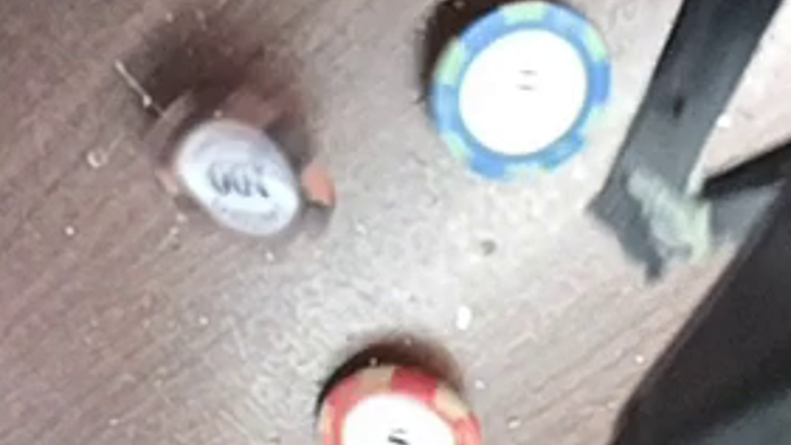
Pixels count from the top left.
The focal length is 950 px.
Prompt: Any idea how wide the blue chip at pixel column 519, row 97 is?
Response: 3.9 cm.

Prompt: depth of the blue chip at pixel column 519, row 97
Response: 20.1 cm.

